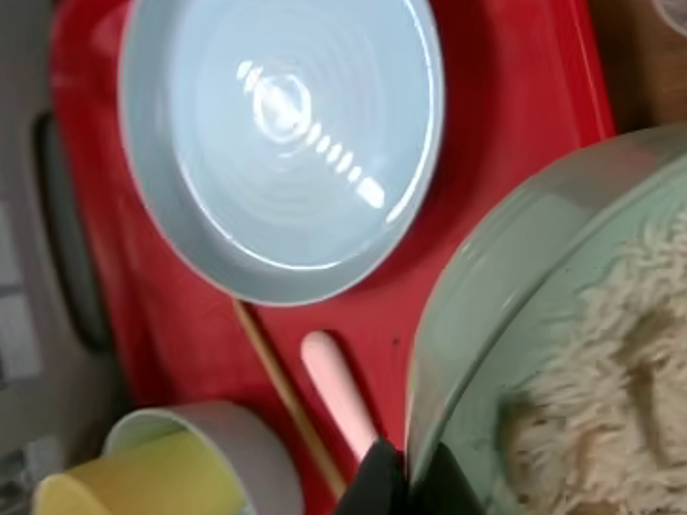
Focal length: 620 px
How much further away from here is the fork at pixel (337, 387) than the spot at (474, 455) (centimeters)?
17.1 centimeters

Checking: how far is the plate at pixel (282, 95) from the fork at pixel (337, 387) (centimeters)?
14.0 centimeters

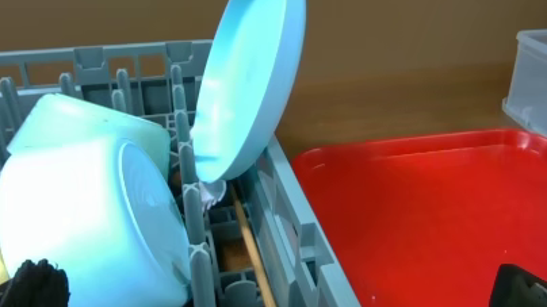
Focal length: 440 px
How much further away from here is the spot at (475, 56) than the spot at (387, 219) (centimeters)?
33.2 centimeters

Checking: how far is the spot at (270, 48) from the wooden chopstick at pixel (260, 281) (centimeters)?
17.6 centimeters

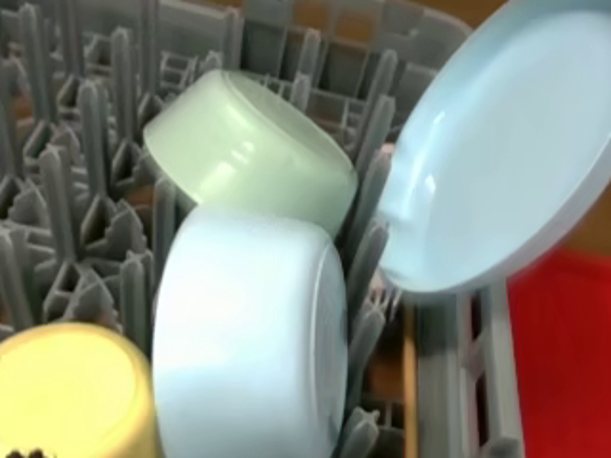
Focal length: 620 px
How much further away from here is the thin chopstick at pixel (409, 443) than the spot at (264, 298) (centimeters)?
9.9 centimeters

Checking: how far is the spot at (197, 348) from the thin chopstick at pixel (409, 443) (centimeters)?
15.7 centimeters

